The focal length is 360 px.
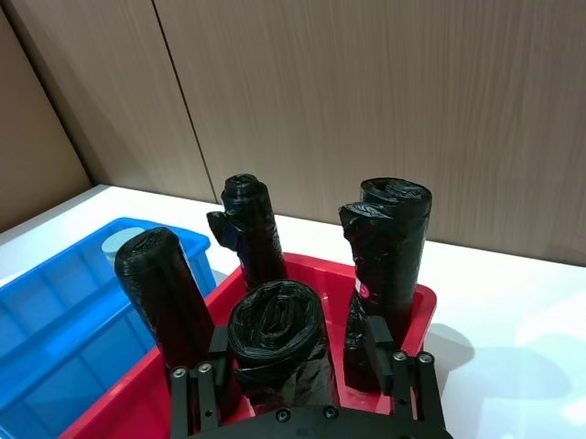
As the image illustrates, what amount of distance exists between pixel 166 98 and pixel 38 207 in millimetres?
426

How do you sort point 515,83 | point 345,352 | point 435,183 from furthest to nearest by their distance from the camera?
1. point 435,183
2. point 515,83
3. point 345,352

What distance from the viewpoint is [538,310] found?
336 mm

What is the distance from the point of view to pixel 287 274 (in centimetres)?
33.7

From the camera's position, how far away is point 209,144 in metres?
0.580

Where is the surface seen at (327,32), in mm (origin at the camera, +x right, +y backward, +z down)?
(39, -388, -203)

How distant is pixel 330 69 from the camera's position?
0.408 metres

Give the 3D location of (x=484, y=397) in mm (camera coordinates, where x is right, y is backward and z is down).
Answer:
(149, -276, 137)

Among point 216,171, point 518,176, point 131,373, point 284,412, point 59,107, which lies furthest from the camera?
point 59,107

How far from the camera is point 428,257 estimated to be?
1.420 feet

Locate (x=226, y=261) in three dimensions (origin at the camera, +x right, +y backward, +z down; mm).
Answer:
(-90, -501, 57)

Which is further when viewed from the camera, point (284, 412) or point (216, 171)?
point (216, 171)

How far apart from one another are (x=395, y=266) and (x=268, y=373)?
129 mm

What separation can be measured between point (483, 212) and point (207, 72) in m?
0.402

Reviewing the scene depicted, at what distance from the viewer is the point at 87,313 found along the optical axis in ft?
1.438

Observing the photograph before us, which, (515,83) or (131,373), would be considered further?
(515,83)

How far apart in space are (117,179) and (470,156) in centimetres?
70.9

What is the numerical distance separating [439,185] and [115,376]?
15.35 inches

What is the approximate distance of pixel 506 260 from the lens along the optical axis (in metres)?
0.401

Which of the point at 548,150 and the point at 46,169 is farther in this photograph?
the point at 46,169

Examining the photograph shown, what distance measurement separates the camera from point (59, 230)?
0.677 meters

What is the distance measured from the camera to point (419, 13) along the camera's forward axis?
0.333 metres

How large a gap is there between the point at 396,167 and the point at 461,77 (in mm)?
121
